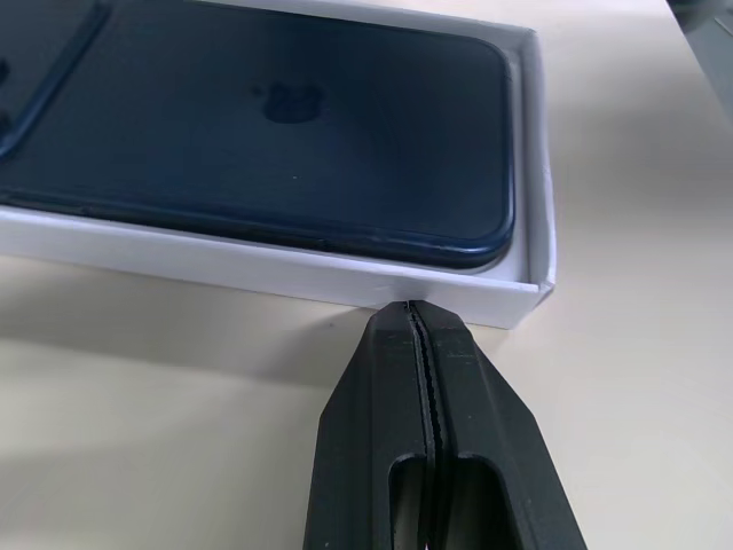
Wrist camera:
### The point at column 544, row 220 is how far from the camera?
Around 4.1 in

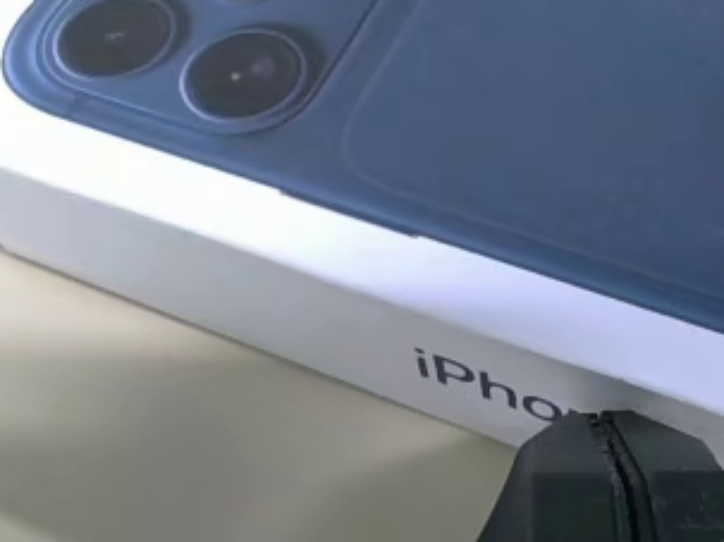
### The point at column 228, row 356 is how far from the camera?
Around 5.0 in

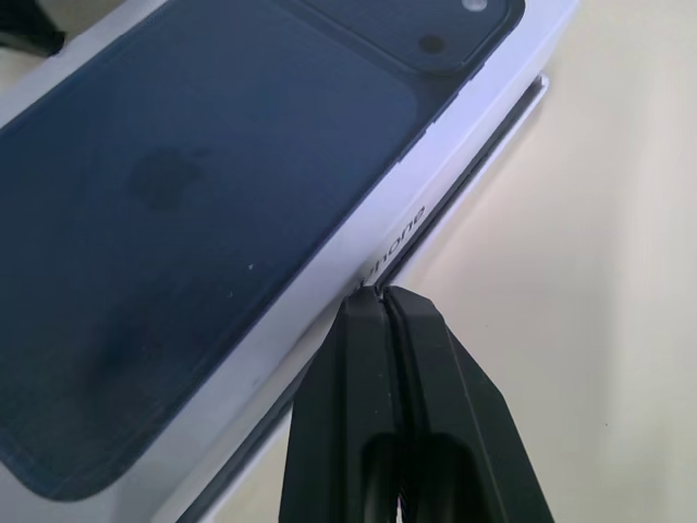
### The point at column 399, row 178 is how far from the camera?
Around 3.7 in

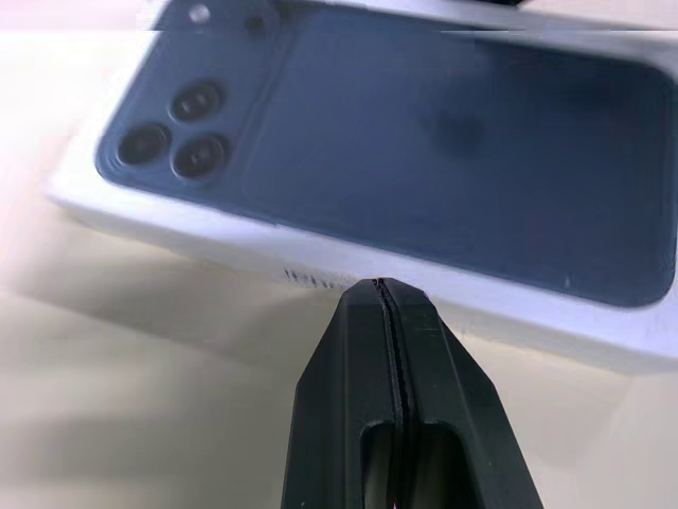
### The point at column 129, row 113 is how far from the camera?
Around 4.7 in

